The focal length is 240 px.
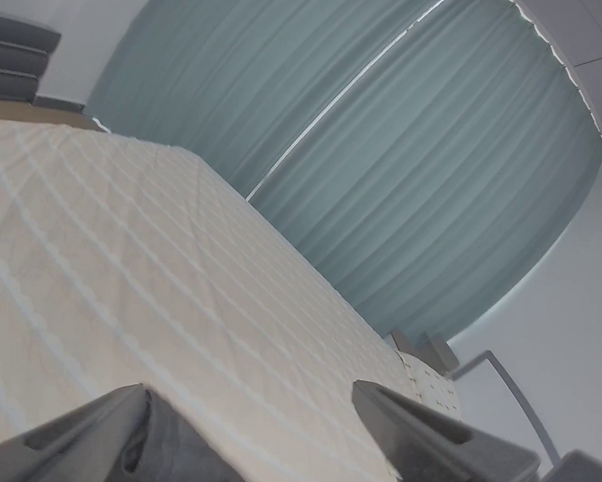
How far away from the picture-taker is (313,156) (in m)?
1.372

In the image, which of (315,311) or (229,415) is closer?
(229,415)

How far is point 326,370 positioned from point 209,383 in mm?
354

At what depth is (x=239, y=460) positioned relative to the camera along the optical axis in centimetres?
20.8

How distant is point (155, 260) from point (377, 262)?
4.416ft

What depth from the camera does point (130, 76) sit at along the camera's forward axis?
127.6 cm

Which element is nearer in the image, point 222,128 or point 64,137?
point 64,137

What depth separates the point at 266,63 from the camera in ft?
4.130

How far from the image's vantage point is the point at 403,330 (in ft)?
5.201

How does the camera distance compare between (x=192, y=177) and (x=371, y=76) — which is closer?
(x=192, y=177)

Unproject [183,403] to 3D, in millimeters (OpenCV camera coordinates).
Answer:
(-133, 193, 216)

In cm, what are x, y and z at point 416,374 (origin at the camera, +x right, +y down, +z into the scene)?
(61.9, 64.9, 106.6)

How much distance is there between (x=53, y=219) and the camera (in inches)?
9.11

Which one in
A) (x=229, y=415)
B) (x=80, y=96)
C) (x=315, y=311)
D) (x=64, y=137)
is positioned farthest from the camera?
(x=80, y=96)

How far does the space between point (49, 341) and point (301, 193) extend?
4.481 feet

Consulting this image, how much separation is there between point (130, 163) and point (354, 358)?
0.911m

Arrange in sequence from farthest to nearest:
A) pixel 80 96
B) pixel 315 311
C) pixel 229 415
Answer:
pixel 80 96 > pixel 315 311 > pixel 229 415

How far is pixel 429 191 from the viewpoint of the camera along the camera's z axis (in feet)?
4.490

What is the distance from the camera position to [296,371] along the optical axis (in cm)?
44.2

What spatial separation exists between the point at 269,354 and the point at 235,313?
0.103 m

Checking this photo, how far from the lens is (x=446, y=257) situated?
1.447 metres

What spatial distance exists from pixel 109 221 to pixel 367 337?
1.052 metres

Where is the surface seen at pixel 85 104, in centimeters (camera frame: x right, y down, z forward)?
(-168.6, -123.3, 132.0)
